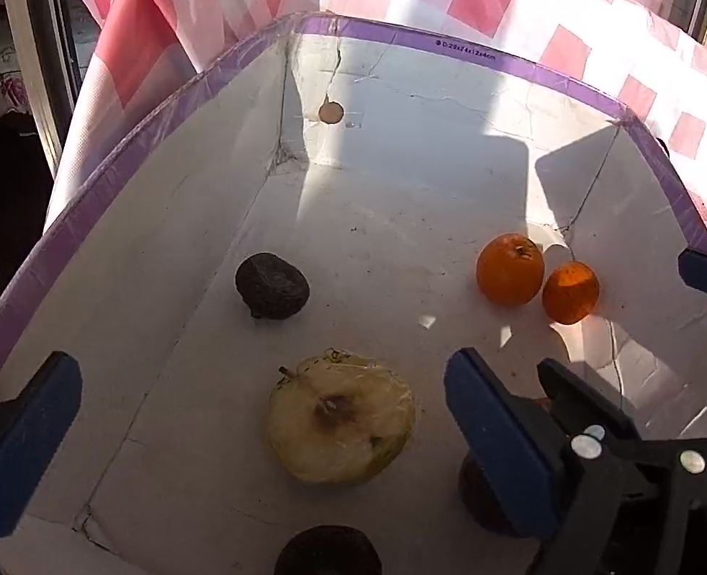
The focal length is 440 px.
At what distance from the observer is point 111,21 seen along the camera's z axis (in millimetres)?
128

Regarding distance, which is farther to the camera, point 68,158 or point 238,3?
point 238,3

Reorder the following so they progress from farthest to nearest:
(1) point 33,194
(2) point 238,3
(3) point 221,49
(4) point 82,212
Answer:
(1) point 33,194, (2) point 238,3, (3) point 221,49, (4) point 82,212

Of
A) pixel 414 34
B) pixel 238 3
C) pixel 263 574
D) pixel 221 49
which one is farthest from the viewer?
pixel 414 34

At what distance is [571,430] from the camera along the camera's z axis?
124 mm

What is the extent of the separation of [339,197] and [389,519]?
0.700 ft

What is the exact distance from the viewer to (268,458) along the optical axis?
0.647 ft

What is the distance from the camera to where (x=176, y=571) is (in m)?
0.155

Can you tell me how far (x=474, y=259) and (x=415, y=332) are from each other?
0.252ft

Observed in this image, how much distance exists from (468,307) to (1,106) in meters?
1.645

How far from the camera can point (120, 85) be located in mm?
143

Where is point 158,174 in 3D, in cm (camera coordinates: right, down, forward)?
(-8.0, -4.6, 16.7)

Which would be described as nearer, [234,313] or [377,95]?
[234,313]

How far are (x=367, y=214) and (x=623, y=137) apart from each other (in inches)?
7.46

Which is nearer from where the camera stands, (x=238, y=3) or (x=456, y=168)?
(x=238, y=3)

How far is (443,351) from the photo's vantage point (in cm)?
24.9

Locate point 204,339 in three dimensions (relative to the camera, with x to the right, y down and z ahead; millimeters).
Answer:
(-78, 29, 228)

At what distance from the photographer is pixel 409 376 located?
0.236 meters

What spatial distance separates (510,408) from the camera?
3.52 inches

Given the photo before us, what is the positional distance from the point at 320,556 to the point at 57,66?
63.4cm

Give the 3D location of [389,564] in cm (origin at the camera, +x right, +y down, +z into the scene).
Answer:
(2.2, 12.6, 17.5)

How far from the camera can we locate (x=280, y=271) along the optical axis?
232 millimetres

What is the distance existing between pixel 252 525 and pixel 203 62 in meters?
0.216
